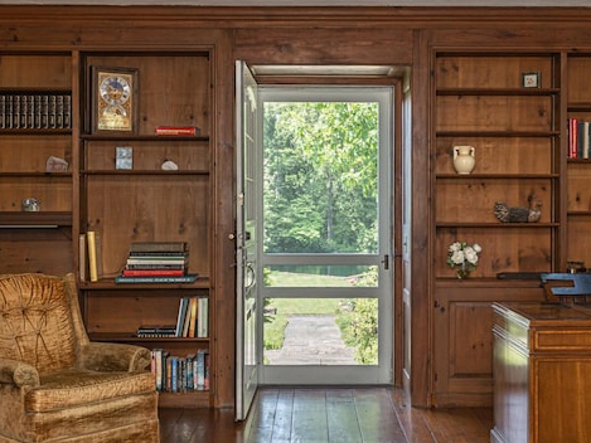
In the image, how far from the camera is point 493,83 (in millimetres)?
6019

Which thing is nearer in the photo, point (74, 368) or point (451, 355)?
point (74, 368)

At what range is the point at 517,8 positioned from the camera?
5635 mm

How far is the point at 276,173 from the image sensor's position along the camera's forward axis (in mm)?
6430

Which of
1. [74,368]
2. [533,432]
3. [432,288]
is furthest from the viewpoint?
[432,288]

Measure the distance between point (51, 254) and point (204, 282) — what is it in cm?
114

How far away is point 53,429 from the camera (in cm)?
410

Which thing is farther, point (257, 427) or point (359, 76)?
point (359, 76)

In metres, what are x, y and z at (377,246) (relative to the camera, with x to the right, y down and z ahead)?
(0.61, 0.18, 6.45)

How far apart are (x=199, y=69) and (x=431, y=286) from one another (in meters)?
2.18

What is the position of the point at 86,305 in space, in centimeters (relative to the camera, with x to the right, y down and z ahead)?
(-145, 58, 589)

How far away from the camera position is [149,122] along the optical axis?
19.4 feet

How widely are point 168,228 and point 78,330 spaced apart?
1266 mm

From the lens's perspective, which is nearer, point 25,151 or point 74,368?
point 74,368

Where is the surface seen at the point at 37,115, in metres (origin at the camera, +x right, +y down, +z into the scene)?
(-1.71, -0.71, 5.62)

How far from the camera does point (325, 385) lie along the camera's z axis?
639 centimetres

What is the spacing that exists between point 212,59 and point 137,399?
2355 mm

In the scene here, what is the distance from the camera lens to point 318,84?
6287 millimetres

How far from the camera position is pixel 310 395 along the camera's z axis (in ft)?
19.7

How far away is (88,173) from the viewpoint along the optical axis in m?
5.64

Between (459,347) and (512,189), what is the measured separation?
1182mm

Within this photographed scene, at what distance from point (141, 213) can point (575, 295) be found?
289cm

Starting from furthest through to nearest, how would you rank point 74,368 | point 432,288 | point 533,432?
point 432,288, point 74,368, point 533,432
